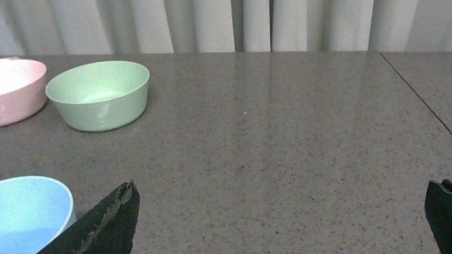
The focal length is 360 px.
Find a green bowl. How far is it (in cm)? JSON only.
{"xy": [84, 91], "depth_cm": 46.7}
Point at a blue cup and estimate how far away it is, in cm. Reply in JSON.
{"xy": [11, 217], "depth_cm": 22.4}
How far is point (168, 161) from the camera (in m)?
0.362
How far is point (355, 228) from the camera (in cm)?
28.4
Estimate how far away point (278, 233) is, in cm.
28.0
